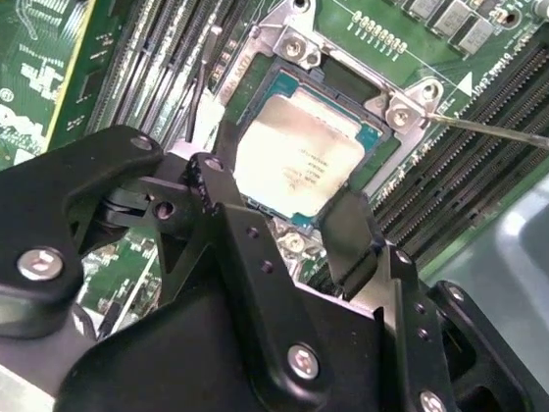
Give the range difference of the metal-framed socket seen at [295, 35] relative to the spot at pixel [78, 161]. 41 millimetres.
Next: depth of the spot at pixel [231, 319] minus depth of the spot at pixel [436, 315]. -25 millimetres.
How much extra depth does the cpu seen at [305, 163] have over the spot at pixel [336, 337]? 67 millimetres.
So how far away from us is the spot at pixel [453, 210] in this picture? 168 millimetres.
